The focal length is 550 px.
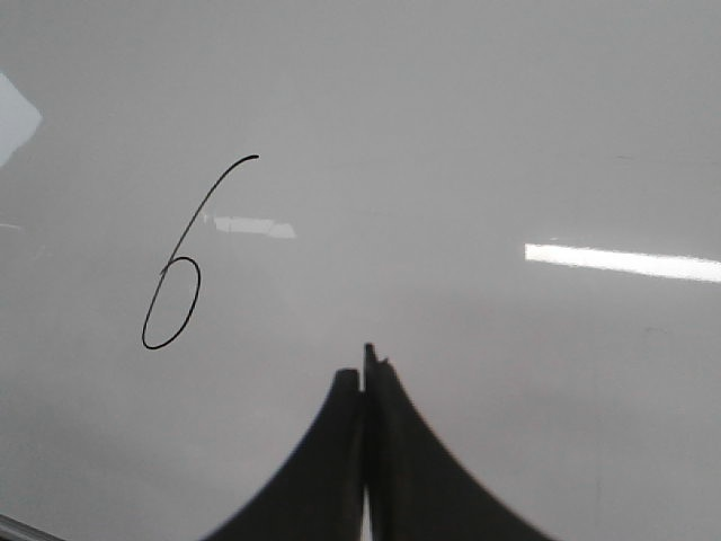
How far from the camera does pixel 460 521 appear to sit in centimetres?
6.4

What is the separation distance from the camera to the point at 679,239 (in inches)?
12.45

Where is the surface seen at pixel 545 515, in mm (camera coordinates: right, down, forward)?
(111, 151, 328)

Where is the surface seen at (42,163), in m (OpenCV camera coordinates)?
(-0.285, -0.085, 0.508)

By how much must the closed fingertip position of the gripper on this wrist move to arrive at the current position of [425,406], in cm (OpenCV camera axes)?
(4.1, 6.5, 24.4)

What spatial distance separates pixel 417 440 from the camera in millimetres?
83

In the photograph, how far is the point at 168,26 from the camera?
18.45 inches

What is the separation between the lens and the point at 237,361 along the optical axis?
0.416 metres

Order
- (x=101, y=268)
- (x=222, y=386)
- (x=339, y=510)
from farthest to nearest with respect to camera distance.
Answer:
(x=101, y=268) → (x=222, y=386) → (x=339, y=510)

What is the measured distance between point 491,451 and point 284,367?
15.2 cm

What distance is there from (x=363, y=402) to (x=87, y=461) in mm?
455

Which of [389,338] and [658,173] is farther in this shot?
[389,338]

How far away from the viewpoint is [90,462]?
0.463 m

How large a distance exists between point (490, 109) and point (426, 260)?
0.107 m

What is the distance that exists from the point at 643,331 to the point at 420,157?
6.82 inches

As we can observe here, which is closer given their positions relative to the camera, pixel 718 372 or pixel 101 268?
pixel 718 372

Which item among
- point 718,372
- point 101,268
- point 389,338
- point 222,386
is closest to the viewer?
point 718,372

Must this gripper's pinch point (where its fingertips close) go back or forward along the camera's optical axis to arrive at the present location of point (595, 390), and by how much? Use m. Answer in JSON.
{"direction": "forward", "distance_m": 0.208}

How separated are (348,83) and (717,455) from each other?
32.3 cm

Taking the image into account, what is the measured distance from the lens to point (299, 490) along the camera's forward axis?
0.071 m

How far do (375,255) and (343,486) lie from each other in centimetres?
31.3

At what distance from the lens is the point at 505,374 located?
344mm

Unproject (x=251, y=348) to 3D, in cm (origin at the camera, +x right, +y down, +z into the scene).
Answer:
(-7.8, 6.8, 41.3)

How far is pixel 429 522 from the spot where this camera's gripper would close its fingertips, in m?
0.053

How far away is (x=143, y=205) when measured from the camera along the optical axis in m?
0.463

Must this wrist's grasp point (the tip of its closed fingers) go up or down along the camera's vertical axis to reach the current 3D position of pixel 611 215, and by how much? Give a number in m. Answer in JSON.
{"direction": "up", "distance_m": 0.057}
